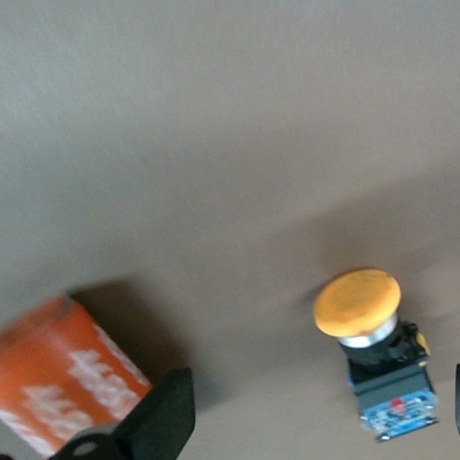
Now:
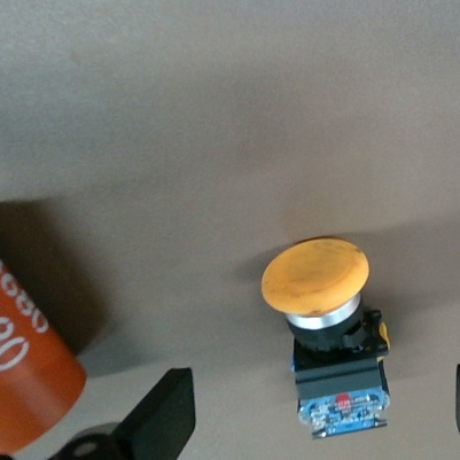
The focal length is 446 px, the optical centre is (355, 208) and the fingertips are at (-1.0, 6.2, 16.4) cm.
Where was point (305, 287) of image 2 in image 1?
[350, 313]
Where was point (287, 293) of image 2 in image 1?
[336, 320]
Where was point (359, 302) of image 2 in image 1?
[397, 319]
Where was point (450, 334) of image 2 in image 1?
out of view
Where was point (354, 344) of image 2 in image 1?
[398, 354]
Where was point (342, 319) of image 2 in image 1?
[385, 335]
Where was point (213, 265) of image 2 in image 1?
[272, 306]
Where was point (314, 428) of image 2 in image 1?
[376, 433]
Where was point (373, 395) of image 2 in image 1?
[422, 396]
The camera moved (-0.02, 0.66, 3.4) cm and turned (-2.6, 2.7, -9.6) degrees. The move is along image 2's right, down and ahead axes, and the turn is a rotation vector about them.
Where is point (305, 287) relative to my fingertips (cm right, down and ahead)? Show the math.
Match in image 1: (350, 313)
Lens distortion: small, but the shift is too small to rely on once the turn is undone
Depth by eye ~ 15.3 cm
Right of the camera = (x - centre x) * depth / focal length = (305 - 355) * 15.3 / 446 = -1.7 cm
Down from the camera = (y - centre y) * depth / focal length = (287 - 208) * 15.3 / 446 = 2.7 cm
Offset = (right, down, depth) - fingertips = (-1.7, 2.7, 15.3) - (-1.0, 6.2, 16.4) = (-0.7, -3.5, -1.1) cm
Between the fingers? no
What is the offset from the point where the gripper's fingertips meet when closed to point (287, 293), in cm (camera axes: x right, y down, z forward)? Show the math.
Match in image 1: (336, 320)
Lens distortion: small
Without the rotation = (336, 320) rotated by (2.6, -2.7, 9.6) degrees = (299, 293)
Parallax in x = 299 - 287 = 12 px
Pixels from centre = 299 - 355 = -56 px
Depth = (focal length * move right - pixels from centre * move ahead) / parallax = (446 * (-0.02) - (-56) * 3.4) / 12 = (-8.92 - (-190.4)) / 12 = 181.48 / 12 = 15.1 cm
Right of the camera = (x - centre x) * depth / focal length = (287 - 355) * 15.1 / 446 = -2.3 cm
Down from the camera = (y - centre y) * depth / focal length = (293 - 208) * 15.1 / 446 = 2.9 cm
Offset = (right, down, depth) - fingertips = (-2.3, 2.9, 15.1) - (-1.0, 6.2, 16.4) = (-1.3, -3.3, -1.3) cm
Between the fingers? no
